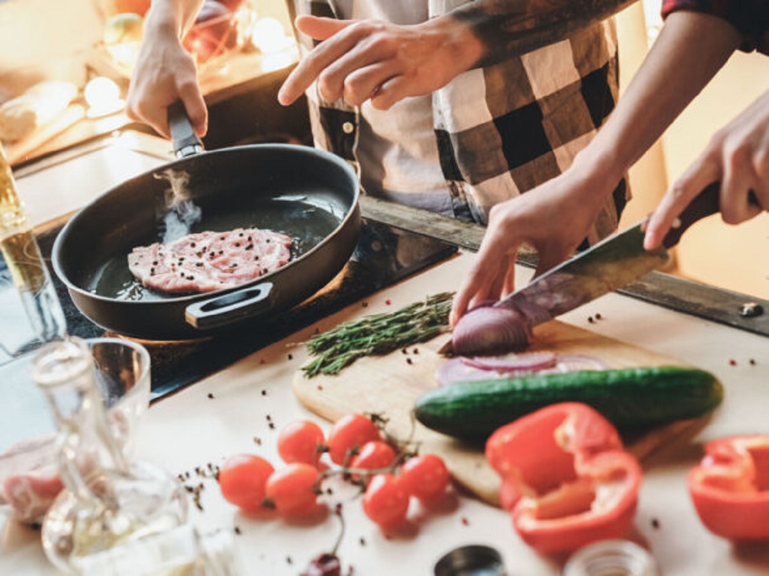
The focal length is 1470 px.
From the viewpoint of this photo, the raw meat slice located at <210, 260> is 1.32 m away.
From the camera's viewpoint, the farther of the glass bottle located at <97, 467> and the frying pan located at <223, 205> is the frying pan.
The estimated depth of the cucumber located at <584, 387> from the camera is 1.01 m.
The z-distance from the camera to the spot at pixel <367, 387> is 1.13 m.
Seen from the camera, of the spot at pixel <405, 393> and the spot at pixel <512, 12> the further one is the spot at pixel <512, 12>.
